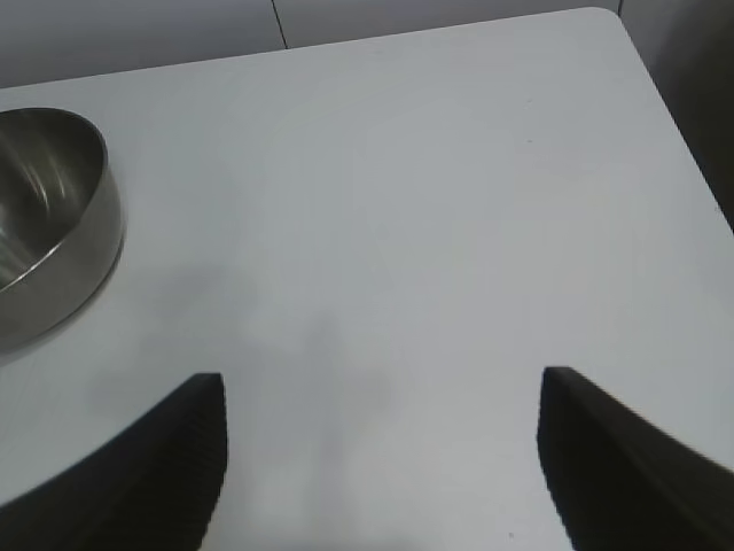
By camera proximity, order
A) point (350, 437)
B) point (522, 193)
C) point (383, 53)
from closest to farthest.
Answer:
1. point (350, 437)
2. point (522, 193)
3. point (383, 53)

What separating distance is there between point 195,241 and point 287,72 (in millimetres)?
225

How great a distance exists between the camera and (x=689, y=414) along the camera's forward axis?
0.323 meters

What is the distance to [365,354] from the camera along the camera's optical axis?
370 mm

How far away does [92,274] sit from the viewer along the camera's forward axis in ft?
1.293

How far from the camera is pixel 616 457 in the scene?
3.49 inches

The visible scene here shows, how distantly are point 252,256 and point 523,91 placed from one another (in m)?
0.280

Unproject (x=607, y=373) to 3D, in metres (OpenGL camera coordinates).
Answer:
(0.137, -0.064, -0.343)

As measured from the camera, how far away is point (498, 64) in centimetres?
55.2

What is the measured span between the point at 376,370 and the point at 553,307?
0.120 meters

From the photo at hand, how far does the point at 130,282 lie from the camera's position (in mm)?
428

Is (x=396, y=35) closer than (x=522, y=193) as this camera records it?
No

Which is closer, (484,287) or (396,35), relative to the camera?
(484,287)

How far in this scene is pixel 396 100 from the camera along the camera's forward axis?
0.535 meters

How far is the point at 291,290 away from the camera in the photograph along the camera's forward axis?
16.09 inches

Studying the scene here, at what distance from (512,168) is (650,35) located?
32.6cm

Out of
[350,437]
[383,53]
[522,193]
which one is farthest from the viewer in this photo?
[383,53]

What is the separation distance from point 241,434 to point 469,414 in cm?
13.2

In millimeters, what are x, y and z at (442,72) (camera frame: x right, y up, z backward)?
(67, 178, -554)

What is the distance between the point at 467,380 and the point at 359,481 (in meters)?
0.086

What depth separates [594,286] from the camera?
15.04 inches

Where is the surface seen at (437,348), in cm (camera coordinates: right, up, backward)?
(4.2, -5.3, -36.7)

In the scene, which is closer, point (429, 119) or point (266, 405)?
point (266, 405)
